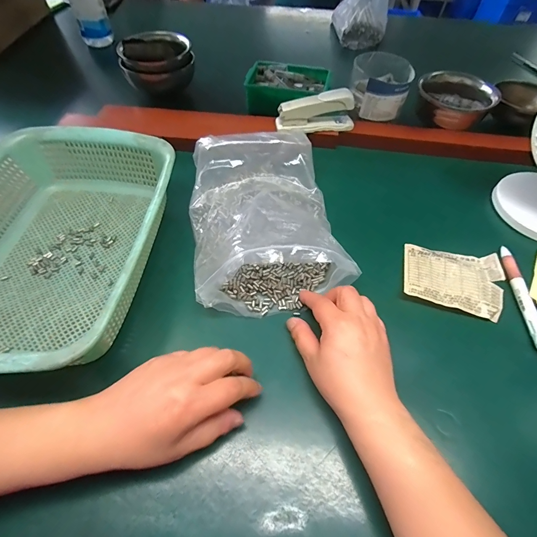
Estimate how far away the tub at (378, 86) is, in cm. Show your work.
Endpoints: (380, 51), (380, 121)
Real size ≈ 12.0 cm
Size in the image = 121 - 51 = 70 px
Focal length ≈ 320 px
Distance from the camera = focal length × real size / size in the image = 320 × 12.0 / 70 = 54.9 cm
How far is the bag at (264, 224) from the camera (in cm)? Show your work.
Endpoints: (274, 131), (274, 314)
Real size ≈ 22.3 cm
Size in the image = 314 - 131 = 183 px
Distance from the camera = focal length × real size / size in the image = 320 × 22.3 / 183 = 39.0 cm
